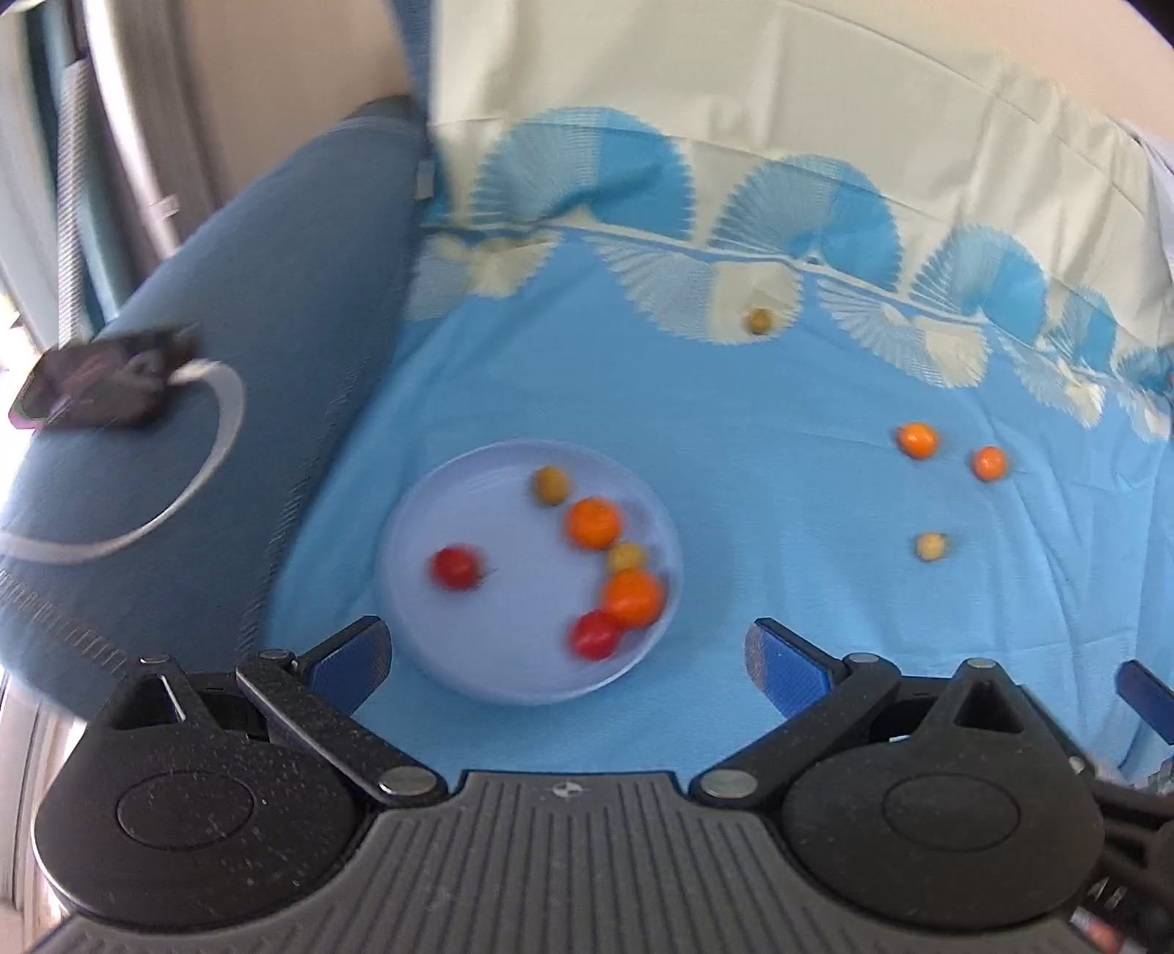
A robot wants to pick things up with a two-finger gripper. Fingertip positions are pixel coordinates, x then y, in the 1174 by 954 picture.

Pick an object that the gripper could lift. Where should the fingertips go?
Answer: [[880, 431], [947, 456]]

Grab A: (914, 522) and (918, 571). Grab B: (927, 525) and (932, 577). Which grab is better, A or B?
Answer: B

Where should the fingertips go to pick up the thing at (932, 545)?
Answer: [[927, 527], [928, 575]]

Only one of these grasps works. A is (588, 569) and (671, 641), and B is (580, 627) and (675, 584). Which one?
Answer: A

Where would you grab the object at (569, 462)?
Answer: [[591, 569], [689, 575]]

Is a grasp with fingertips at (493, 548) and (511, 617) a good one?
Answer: No

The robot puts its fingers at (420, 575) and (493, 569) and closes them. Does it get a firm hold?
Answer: Yes

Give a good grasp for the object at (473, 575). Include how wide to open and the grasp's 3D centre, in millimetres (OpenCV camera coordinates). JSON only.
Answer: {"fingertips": [[455, 605], [458, 542]], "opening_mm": 46, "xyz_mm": [-76, 53, 347]}

